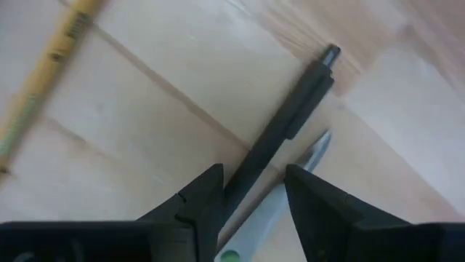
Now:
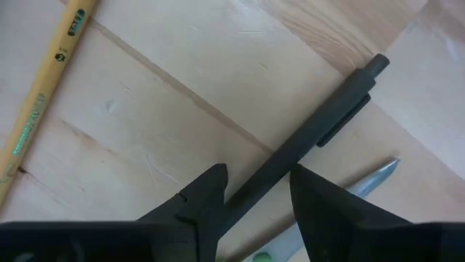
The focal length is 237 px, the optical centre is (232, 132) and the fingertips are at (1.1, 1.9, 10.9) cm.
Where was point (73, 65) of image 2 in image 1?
[69, 67]
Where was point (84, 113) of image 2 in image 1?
[76, 115]
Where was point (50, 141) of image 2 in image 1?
[38, 142]
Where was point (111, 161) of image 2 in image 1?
[101, 163]
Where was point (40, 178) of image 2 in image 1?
[24, 179]
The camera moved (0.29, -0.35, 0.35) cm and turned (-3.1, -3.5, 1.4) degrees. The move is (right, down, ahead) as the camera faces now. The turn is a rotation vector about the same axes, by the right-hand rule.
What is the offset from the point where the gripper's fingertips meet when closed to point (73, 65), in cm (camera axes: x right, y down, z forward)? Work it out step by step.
Same point in image 1: (69, 67)
Lens distortion: small
With the camera's turn undone = (69, 67) rotated by (3.1, 3.5, -1.4) degrees = (86, 60)
Parallax in x = 86 − 73 = 13 px
Pixels from centre = 86 − 232 = -146 px
Depth = (focal length × move right − pixels from centre × move ahead) / parallax = (237 × 0.29 − (-146) × 0.35) / 13 = (68.73 − (-51.1)) / 13 = 119.83 / 13 = 9.2 cm
Right of the camera = (x − centre x) × depth / focal length = (73 − 232) × 9.2 / 237 = -6.2 cm
Down from the camera = (y − centre y) × depth / focal length = (65 − 132) × 9.2 / 237 = -2.6 cm
From the fingertips = (right, down, depth) − fingertips = (-6.2, -2.6, 9.2) − (1.1, 1.9, 10.9) = (-7.3, -4.5, -1.7) cm
Would the fingertips close on that exact spot? no
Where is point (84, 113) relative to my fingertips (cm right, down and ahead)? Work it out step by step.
Same point in image 1: (76, 115)
Lens distortion: small
With the camera's turn undone = (76, 115) rotated by (3.1, 3.5, -1.4) degrees = (95, 106)
Parallax in x = 95 − 84 = 11 px
Pixels from centre = 95 − 232 = -137 px
Depth = (focal length × move right − pixels from centre × move ahead) / parallax = (237 × 0.29 − (-137) × 0.35) / 11 = (68.73 − (-47.95)) / 11 = 116.68 / 11 = 10.6 cm
Right of the camera = (x − centre x) × depth / focal length = (84 − 232) × 10.6 / 237 = -6.6 cm
Down from the camera = (y − centre y) × depth / focal length = (113 − 132) × 10.6 / 237 = -0.8 cm
From the fingertips = (right, down, depth) − fingertips = (-6.6, -0.8, 10.6) − (1.1, 1.9, 10.9) = (-7.7, -2.7, -0.3) cm
Would the fingertips close on that exact spot? no
